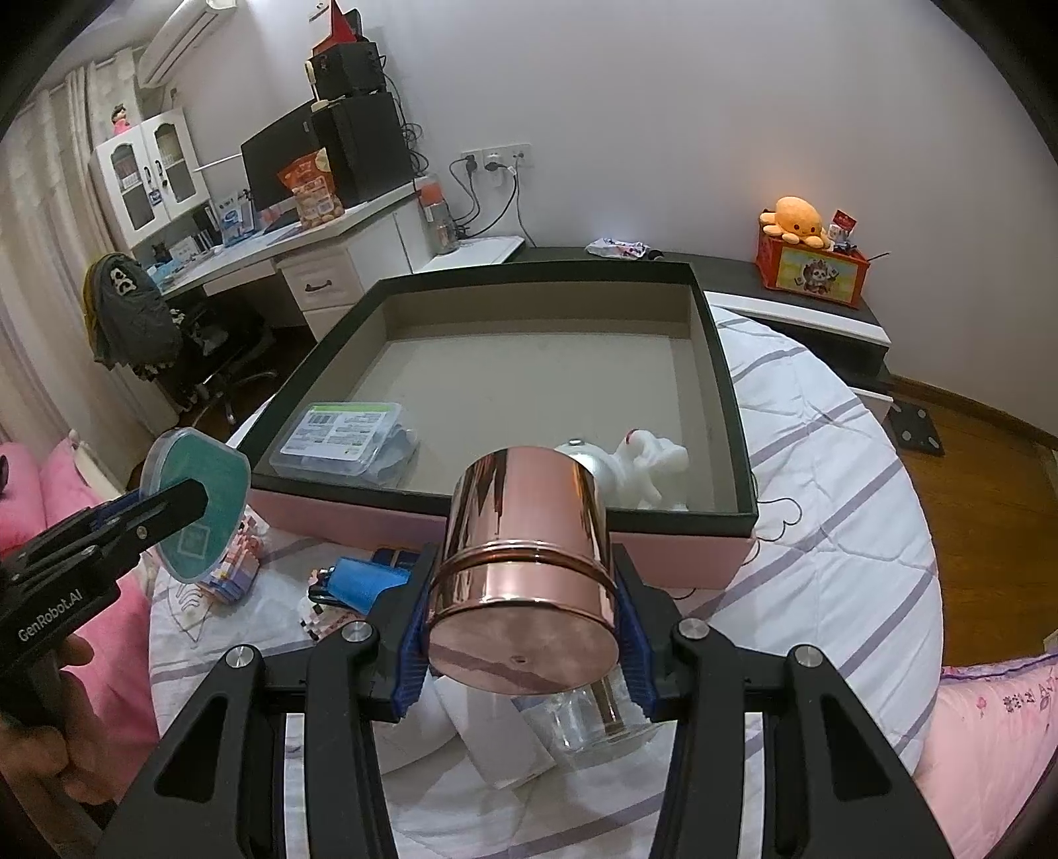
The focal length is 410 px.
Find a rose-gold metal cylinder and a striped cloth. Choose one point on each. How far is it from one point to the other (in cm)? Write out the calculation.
Rose-gold metal cylinder: at (520, 618), depth ~ 7.6 cm
Striped cloth: at (846, 583), depth ~ 14.9 cm
Gap in the image plane ~ 16.8 cm
Depth gap = 14.9 - 7.6 = 7.3 cm
Total distance = sqrt(gap in the image plane**2 + depth gap**2) = sqrt(16.8**2 + 7.3**2) = 18.3 cm
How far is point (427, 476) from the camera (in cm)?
24.2
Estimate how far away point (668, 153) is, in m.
0.919
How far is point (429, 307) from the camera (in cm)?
35.2
